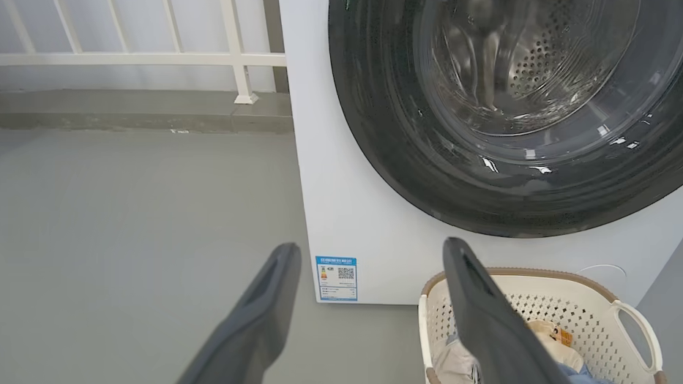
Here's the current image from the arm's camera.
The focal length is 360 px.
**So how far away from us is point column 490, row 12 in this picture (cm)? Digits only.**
39.5

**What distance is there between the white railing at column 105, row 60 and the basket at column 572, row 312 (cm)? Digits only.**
151.9

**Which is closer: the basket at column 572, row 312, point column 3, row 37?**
basket at column 572, row 312

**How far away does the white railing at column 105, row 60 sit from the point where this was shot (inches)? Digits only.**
50.8

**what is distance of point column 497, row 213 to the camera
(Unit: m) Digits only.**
0.452

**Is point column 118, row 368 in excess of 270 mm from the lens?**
yes

